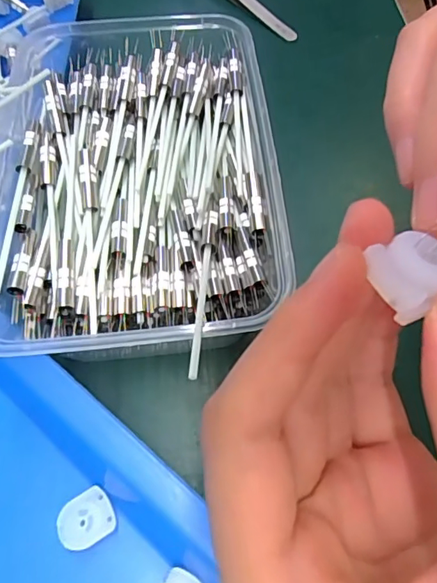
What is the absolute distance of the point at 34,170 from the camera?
0.214m

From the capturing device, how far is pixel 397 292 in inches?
3.66

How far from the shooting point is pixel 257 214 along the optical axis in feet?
0.631

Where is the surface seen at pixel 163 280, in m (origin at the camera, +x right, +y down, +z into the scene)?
(-0.021, -0.008, 0.196)

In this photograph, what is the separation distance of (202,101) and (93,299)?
10.4cm

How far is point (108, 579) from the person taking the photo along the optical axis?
0.200 m

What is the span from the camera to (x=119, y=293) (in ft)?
0.658

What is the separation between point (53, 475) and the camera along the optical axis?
0.700 feet

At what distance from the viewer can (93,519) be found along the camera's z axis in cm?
19.9

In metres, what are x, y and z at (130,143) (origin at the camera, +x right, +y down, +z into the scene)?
(-0.040, -0.072, 0.222)

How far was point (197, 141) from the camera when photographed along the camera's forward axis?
0.222 m

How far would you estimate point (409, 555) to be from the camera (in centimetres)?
12.3

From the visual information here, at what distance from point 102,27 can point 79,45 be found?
1.6cm

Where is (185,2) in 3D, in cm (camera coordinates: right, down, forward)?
(-2.7, -24.1, 37.2)

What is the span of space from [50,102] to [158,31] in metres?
0.067

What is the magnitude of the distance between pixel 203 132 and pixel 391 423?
152 millimetres
